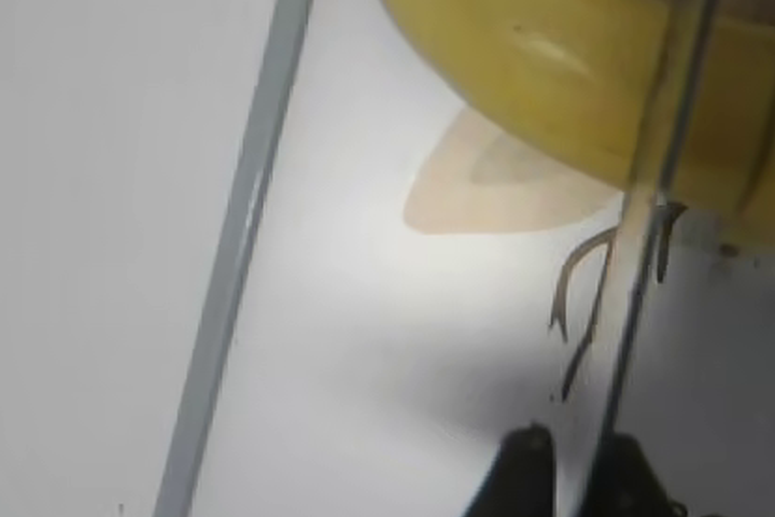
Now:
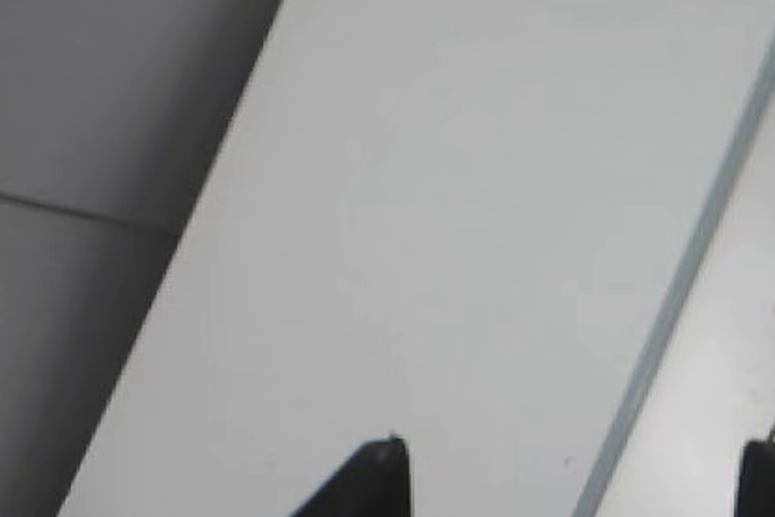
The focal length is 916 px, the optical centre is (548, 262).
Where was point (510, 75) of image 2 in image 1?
out of view
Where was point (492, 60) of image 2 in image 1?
out of view
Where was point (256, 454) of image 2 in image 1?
out of view
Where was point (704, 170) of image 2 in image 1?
out of view
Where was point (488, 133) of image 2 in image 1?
out of view
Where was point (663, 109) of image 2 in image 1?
out of view
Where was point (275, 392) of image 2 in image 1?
out of view
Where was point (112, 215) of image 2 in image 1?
out of view
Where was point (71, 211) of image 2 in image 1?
out of view
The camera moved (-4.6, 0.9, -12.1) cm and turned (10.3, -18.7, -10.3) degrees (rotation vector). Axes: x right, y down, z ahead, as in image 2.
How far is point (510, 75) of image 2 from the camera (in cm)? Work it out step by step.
Same point in image 1: out of view, so can't triangulate
Depth ≈ 37.8 cm
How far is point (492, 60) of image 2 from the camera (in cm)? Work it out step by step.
Same point in image 1: out of view, so can't triangulate
Depth ≈ 38.2 cm
